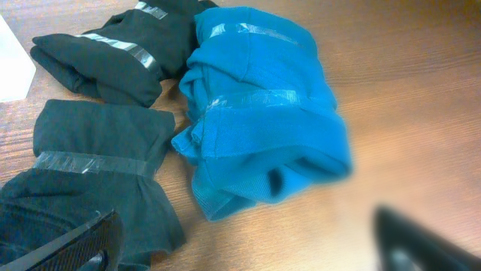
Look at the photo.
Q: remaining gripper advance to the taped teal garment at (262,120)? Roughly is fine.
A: 10 centimeters
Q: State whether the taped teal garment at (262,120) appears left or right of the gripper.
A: right
